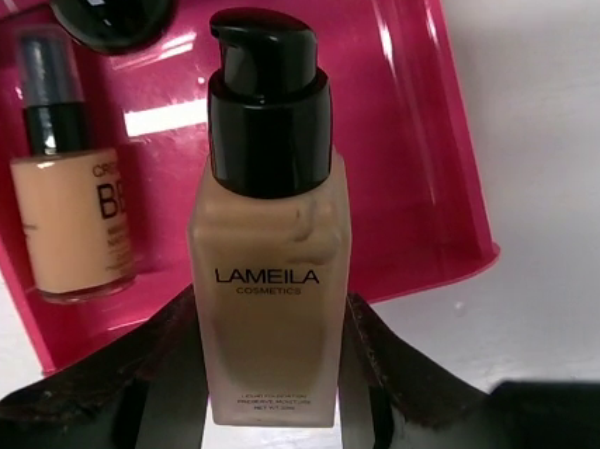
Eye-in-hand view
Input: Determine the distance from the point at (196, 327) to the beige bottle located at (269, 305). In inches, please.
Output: 0.7
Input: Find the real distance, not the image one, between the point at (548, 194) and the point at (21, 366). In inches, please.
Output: 9.4
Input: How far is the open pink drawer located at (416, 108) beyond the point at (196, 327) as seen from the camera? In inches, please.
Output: 3.8
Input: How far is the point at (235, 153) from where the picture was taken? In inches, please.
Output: 3.7
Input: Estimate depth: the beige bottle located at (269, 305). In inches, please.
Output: 4.1
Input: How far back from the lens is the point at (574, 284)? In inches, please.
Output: 8.9
